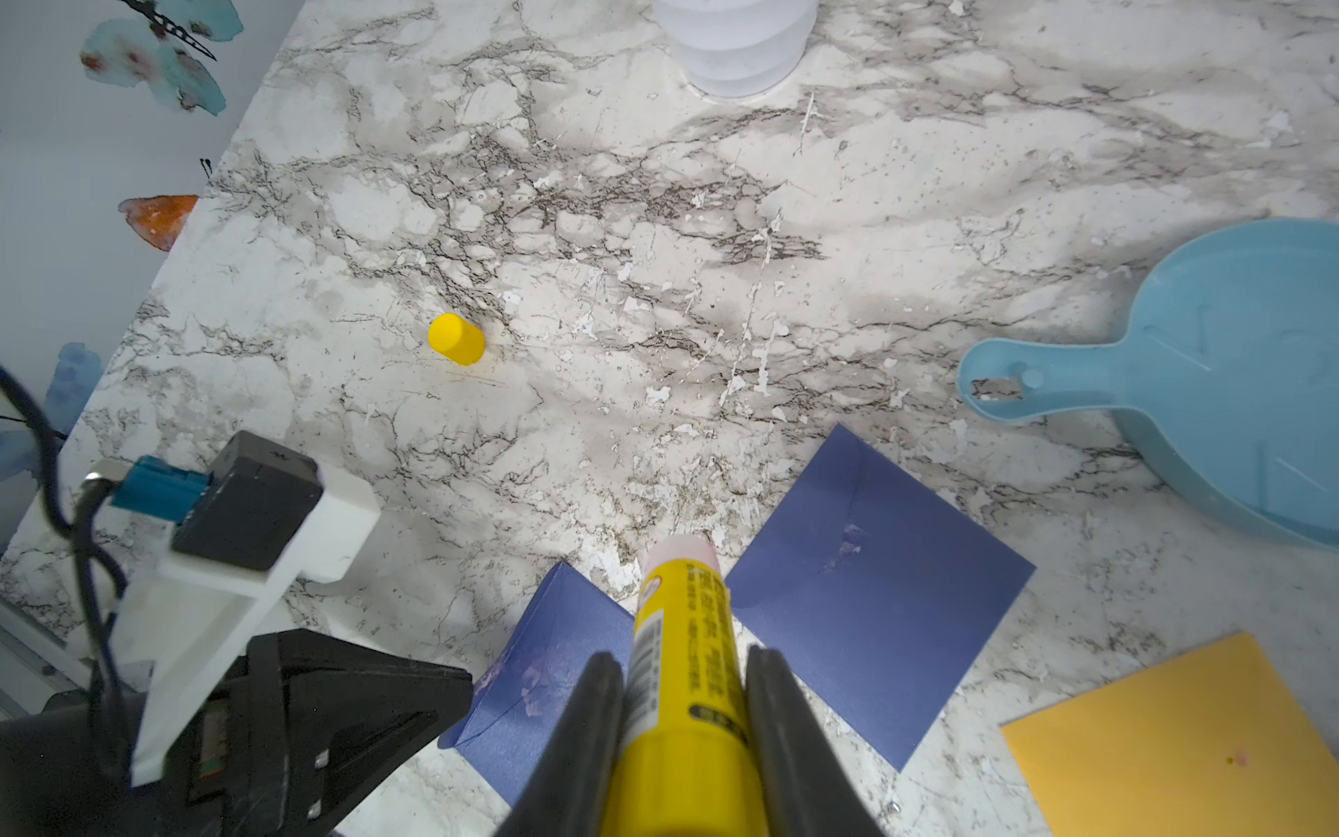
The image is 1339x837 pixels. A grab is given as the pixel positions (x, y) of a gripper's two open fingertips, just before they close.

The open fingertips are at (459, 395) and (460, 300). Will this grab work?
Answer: Yes

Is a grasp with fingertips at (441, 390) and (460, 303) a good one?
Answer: Yes

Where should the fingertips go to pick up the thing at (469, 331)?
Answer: [[444, 376], [484, 315]]

